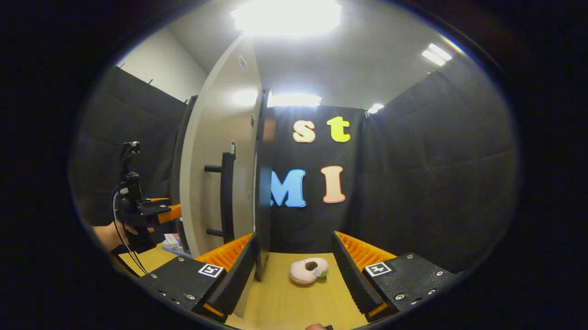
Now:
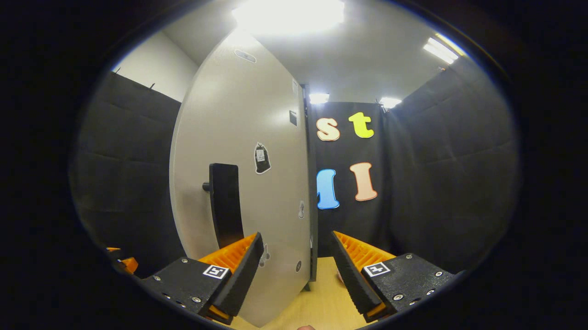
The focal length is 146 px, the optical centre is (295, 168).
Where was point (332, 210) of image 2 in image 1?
[299, 209]
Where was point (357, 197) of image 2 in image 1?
[325, 199]
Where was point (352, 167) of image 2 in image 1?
[323, 170]
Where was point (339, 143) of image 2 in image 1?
[313, 145]
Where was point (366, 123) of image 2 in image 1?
[344, 128]
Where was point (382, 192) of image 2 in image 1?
[351, 196]
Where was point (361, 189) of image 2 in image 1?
[330, 191]
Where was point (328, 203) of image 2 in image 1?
[295, 202]
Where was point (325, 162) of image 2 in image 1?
[296, 163]
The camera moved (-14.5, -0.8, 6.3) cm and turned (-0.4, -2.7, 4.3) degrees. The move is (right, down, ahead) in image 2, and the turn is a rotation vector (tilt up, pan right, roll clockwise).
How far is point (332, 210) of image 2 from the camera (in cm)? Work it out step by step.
Same point in image 1: (299, 209)
Lens distortion: too large to triangulate
Estimated depth ≈ 87.6 cm
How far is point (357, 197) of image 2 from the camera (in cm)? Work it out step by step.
Same point in image 1: (325, 199)
Lens distortion: too large to triangulate
Estimated depth ≈ 87.4 cm
